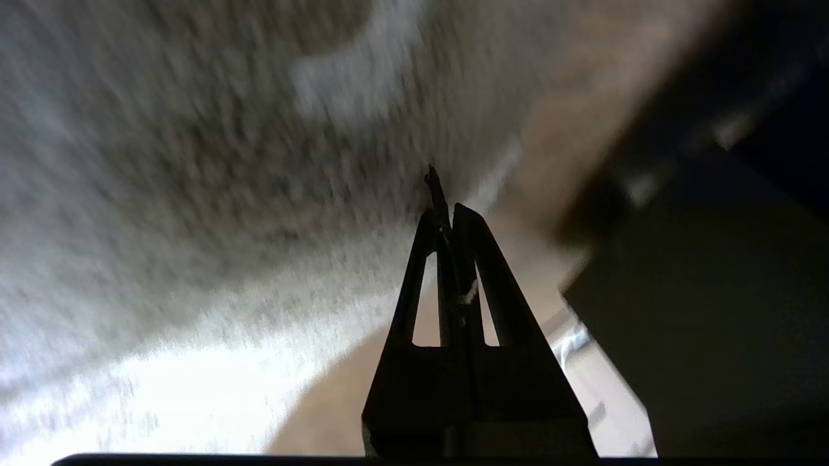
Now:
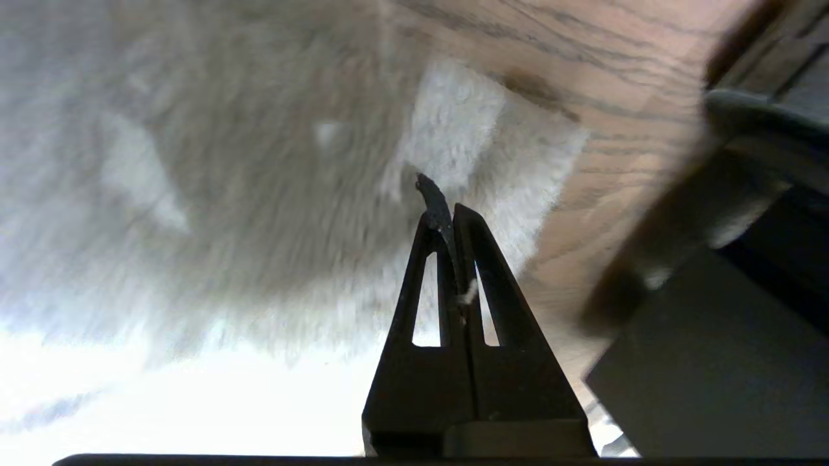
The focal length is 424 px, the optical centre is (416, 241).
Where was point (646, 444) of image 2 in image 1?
[629, 367]
